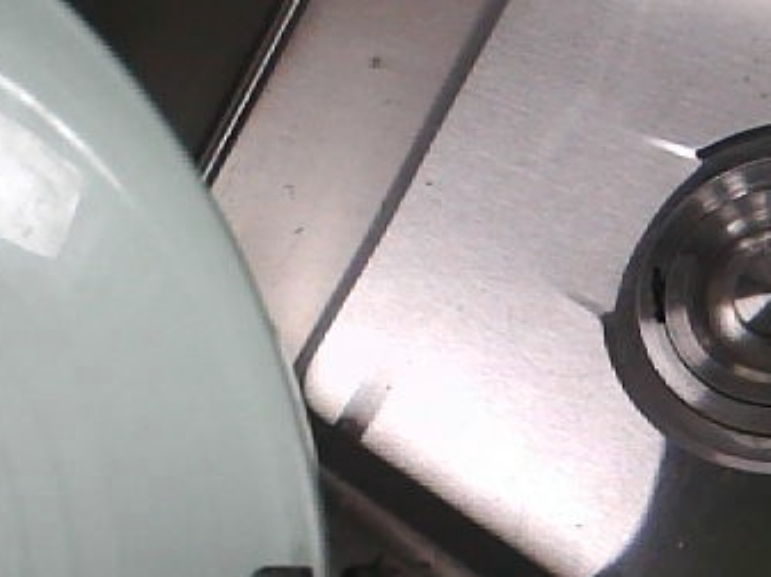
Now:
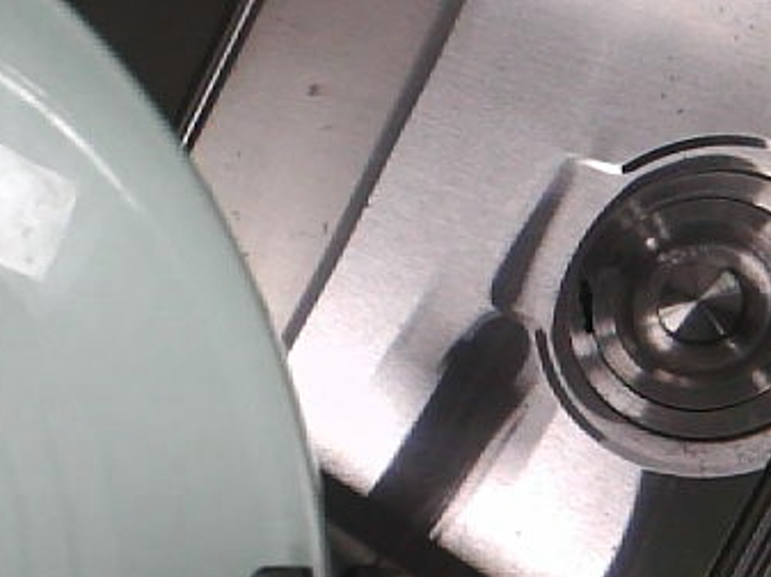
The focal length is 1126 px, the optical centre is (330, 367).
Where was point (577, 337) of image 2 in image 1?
[647, 326]
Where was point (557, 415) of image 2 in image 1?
[623, 406]
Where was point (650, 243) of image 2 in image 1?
[728, 231]
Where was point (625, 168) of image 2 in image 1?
[701, 153]
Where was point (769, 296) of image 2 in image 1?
out of view
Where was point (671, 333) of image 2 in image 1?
[746, 325]
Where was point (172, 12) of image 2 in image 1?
out of view
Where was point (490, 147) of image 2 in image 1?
[560, 127]
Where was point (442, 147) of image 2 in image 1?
[509, 125]
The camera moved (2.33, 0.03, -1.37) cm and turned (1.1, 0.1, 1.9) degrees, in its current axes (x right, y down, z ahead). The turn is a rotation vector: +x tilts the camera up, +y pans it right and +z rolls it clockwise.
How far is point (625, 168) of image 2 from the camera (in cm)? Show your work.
In image 1: (701, 153)
Lens distortion: small
With the camera's turn undone = (701, 153) rotated by (-1.1, -0.1, -1.9) degrees = (691, 163)
Parallax in x = 691 - 625 = 66 px
Pixels from centre = 691 - 330 = 361 px
Depth = (focal length × move right - pixels from centre × move ahead) / parallax = (1126 × 2.33 - 361 × (-1.37)) / 66 = (2623.58 - (-494.57)) / 66 = 3118.15 / 66 = 47.2 cm
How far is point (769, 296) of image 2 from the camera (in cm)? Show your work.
In image 1: out of view, so can't triangulate
Depth ≈ 44.0 cm
